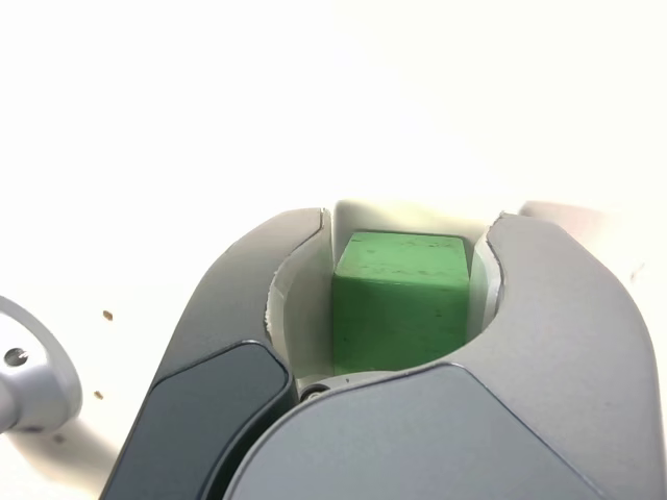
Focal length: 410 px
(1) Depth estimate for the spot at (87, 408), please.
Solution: 0.263 metres
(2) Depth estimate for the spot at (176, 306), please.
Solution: 0.207 metres
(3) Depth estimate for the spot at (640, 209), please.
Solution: 0.135 metres
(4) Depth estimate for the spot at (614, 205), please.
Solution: 0.137 metres
